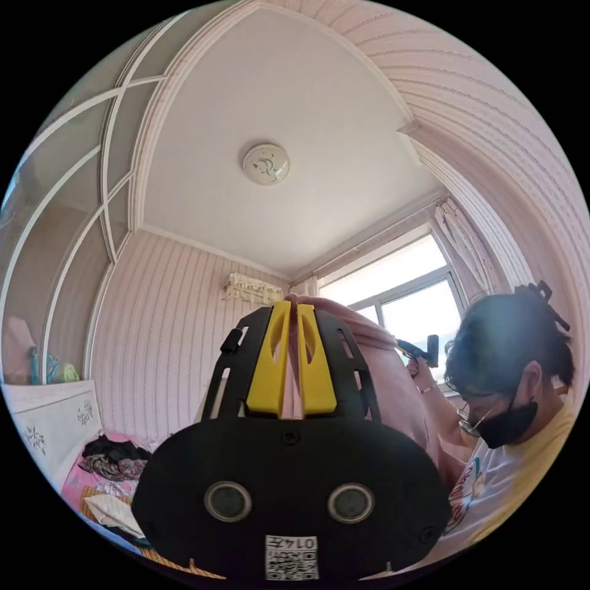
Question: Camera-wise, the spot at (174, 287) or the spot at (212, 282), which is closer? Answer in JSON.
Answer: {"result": "spot at (174, 287)"}

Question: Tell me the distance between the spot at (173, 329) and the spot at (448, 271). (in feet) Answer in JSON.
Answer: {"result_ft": 13.3}

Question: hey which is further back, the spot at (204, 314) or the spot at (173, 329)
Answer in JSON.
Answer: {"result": "spot at (204, 314)"}

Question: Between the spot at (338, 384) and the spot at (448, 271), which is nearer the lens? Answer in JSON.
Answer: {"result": "spot at (338, 384)"}

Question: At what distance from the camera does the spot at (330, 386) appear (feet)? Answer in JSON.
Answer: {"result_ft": 0.2}

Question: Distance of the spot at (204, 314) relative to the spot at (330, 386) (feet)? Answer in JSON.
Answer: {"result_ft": 9.2}

